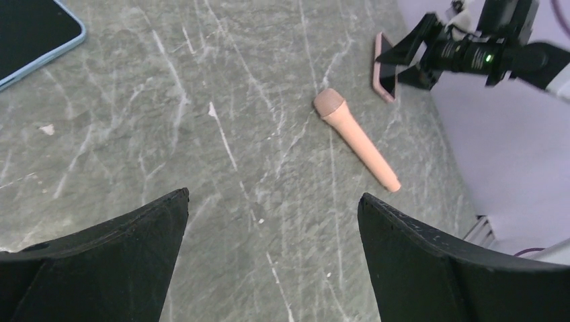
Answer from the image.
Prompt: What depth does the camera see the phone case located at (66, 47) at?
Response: 11.9 in

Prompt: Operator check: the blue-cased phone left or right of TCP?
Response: Left

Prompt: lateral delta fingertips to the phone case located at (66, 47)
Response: Left by 8.9 in

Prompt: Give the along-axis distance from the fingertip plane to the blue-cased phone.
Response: 8.1 in

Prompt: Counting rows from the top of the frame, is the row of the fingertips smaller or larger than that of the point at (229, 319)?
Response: Smaller

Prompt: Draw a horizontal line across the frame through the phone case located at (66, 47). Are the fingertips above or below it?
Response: Below

